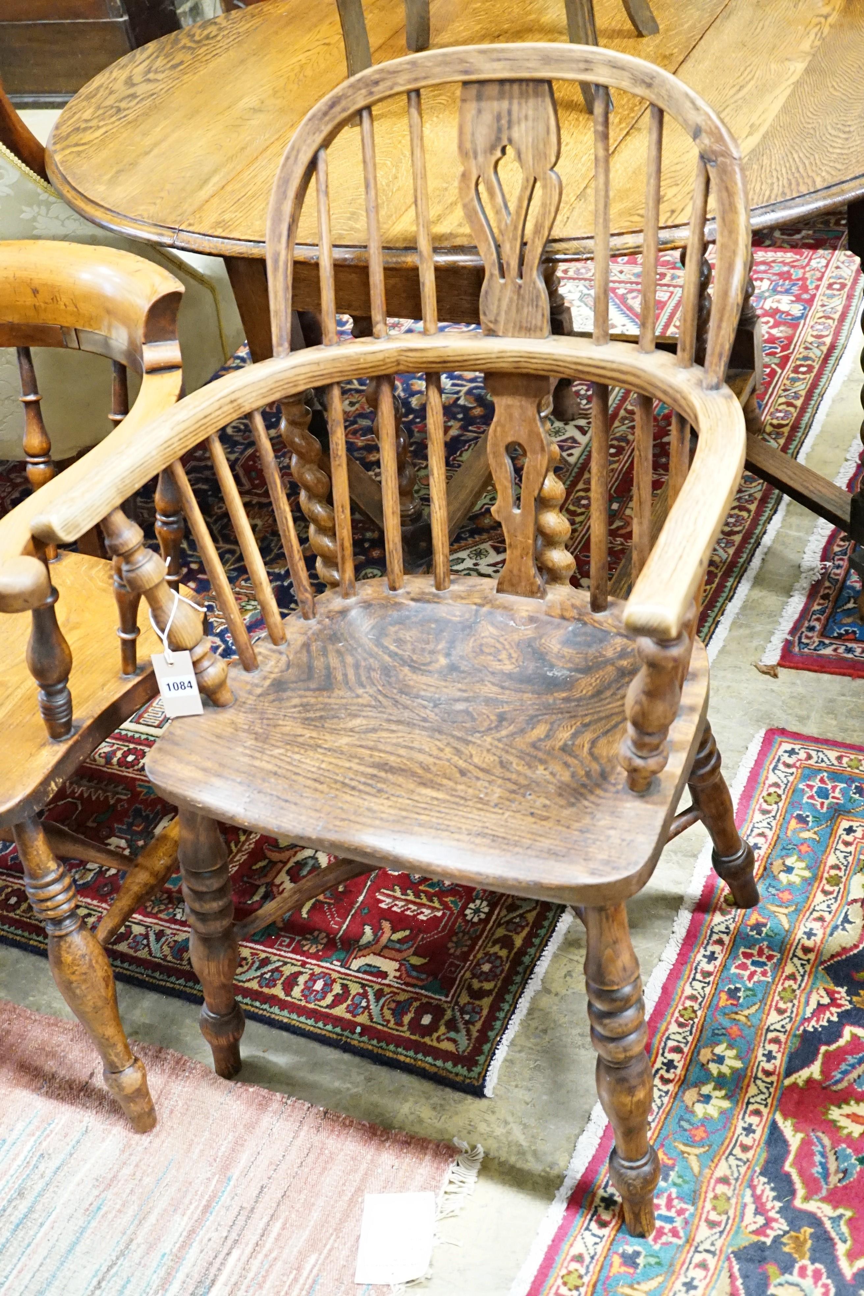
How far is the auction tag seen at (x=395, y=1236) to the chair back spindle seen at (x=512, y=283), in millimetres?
971
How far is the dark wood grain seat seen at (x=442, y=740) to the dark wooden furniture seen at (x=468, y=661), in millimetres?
130
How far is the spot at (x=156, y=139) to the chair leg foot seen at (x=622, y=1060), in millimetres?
1311
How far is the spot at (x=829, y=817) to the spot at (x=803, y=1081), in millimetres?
396
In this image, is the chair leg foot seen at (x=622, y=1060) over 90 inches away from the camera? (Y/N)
N
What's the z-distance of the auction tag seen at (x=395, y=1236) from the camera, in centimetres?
189.6
